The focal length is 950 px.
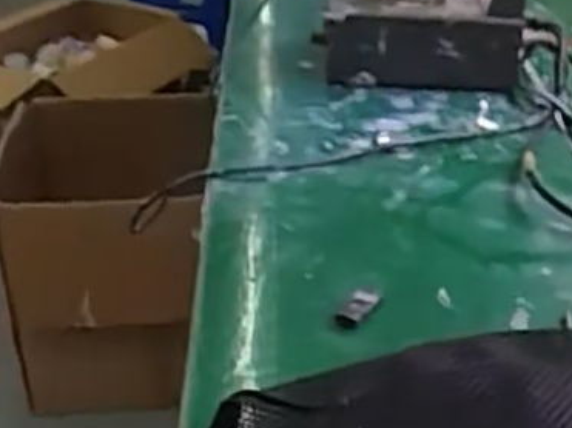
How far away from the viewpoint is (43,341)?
1.54m

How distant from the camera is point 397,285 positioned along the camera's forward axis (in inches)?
23.65

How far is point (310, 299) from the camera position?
23.03 inches

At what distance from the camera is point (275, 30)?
1.03 meters

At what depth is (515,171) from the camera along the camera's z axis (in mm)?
753

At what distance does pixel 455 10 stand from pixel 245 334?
50.3 cm

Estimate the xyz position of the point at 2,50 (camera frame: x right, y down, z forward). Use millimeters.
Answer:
(-744, -426, 2623)

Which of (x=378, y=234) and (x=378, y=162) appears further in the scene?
(x=378, y=162)

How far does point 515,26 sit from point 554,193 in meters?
0.22

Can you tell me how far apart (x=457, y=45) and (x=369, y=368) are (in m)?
0.53

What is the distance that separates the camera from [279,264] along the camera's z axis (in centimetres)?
62.9

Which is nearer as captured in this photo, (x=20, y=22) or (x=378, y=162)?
(x=378, y=162)

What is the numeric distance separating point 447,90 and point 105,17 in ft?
6.76

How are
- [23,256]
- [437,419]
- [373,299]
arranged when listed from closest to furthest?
[437,419] → [373,299] → [23,256]

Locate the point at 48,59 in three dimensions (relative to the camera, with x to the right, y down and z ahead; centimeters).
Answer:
(-62.9, -40.7, 264.2)

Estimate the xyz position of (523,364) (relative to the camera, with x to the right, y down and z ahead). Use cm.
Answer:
(10.2, 6.4, 39.7)

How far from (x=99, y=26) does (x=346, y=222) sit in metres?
2.19

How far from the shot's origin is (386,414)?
15.58 inches

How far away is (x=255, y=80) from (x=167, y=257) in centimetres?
58.5

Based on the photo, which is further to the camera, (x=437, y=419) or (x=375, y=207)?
(x=375, y=207)

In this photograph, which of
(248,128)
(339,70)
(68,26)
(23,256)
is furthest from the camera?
(68,26)

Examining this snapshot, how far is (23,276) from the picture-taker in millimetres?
1517

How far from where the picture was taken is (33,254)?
1.50 metres
